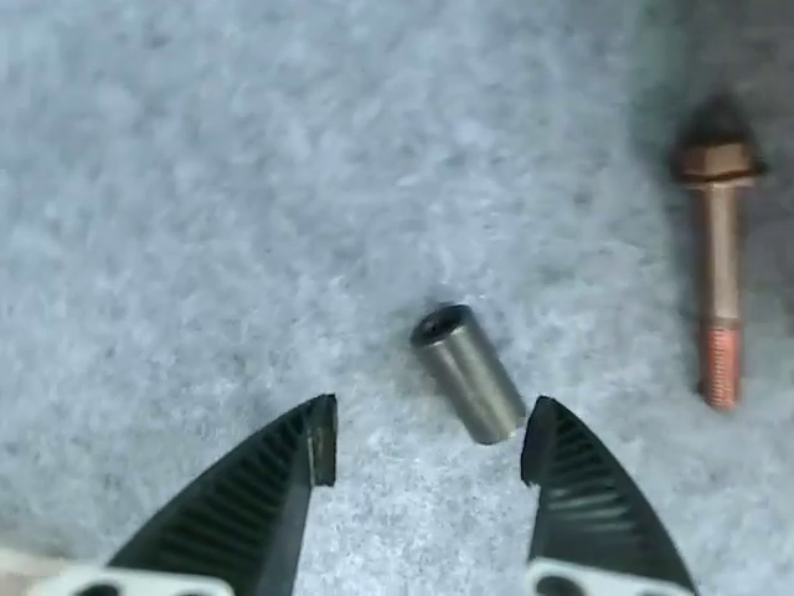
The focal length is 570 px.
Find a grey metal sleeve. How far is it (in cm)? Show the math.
Position in the image: (468, 374)
Endpoints: (430, 312), (511, 434)
Size in the image = √((511 − 430)² + (434 − 312)²) = 146 px
Actual size ≈ 4.0 cm
Distance = focal length × actual size / size in the image = 570 × 4.0 / 146 = 15.6 cm
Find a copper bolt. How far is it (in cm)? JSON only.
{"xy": [713, 247], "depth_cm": 15.4}
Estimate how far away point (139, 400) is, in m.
0.149
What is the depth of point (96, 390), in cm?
14.7
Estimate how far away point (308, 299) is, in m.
0.146
